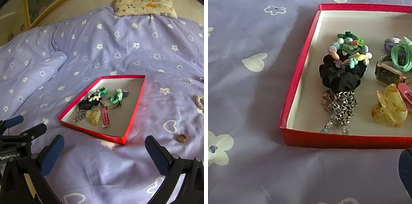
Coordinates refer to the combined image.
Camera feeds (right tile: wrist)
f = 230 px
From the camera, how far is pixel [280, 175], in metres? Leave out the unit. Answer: 0.188
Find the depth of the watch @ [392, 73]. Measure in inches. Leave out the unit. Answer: 10.4
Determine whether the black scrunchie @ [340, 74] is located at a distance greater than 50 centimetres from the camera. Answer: Nope.
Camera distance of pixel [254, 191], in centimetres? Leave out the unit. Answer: 18.1
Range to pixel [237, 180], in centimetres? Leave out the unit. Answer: 18.9
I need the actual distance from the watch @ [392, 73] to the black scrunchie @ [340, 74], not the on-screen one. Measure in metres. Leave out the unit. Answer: 0.064
